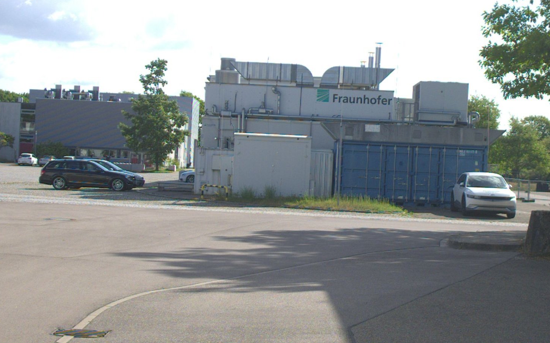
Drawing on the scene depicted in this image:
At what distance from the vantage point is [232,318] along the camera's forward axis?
13.1 m

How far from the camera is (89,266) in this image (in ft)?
59.8

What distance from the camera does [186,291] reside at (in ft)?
52.3

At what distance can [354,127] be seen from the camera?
5238 centimetres

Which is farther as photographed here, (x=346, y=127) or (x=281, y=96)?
(x=281, y=96)

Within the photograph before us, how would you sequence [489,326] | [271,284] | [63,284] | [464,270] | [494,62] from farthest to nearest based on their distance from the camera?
[494,62], [464,270], [271,284], [63,284], [489,326]

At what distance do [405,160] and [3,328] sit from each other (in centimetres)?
4120

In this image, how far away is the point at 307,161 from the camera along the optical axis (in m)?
51.8

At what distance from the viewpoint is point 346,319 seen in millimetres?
12888

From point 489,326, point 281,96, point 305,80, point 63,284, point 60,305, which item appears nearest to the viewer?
point 489,326

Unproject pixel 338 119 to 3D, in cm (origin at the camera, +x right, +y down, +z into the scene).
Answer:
(289, -234, 5873)

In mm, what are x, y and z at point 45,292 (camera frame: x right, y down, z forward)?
(-2646, 1395, 14932)

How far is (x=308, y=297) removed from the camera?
15213mm

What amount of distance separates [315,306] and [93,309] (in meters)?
2.41

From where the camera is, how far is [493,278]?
1825 cm

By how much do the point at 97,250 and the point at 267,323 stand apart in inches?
345

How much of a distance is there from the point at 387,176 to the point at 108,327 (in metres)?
40.3

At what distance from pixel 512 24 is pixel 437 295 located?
781 inches

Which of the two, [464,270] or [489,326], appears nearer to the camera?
[489,326]

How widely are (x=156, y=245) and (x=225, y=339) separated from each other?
35.9ft

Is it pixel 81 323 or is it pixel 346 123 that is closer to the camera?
pixel 81 323

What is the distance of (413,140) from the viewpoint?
52.4m

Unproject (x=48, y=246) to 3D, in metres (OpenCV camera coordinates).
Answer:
(-3.74, 1.23, 21.34)
